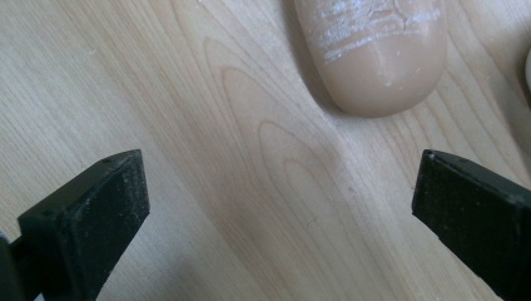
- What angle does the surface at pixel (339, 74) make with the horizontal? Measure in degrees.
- 37°.
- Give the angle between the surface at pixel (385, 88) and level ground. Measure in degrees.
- 20°.
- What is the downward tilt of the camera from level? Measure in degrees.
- 84°.
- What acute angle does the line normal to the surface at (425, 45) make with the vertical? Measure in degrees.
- 12°.
